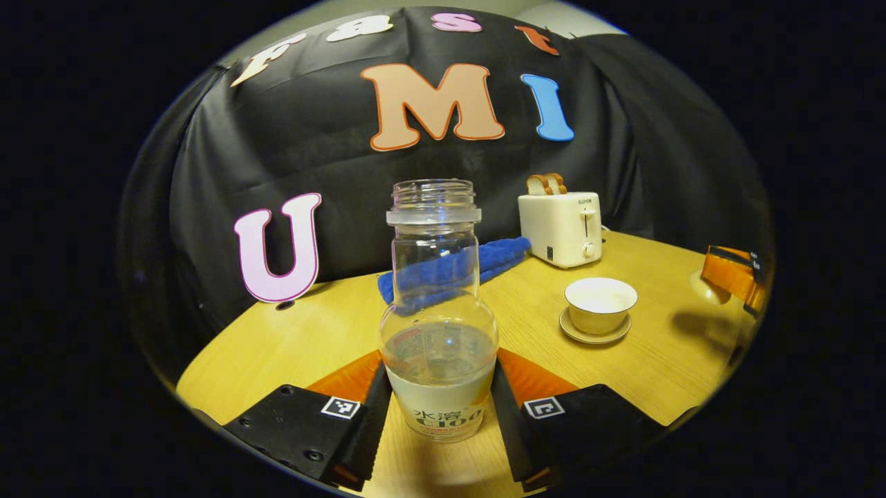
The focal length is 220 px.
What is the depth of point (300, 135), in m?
0.404
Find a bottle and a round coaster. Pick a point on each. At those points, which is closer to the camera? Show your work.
Bottle: pixel (438, 330), depth ≈ 8.9 cm
Round coaster: pixel (607, 337), depth ≈ 17.1 cm
Depths: 8.9 < 17.1
Closer to the camera: bottle
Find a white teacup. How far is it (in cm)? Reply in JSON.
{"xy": [601, 298], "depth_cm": 20.1}
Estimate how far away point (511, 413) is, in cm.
6.6
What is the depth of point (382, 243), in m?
0.547
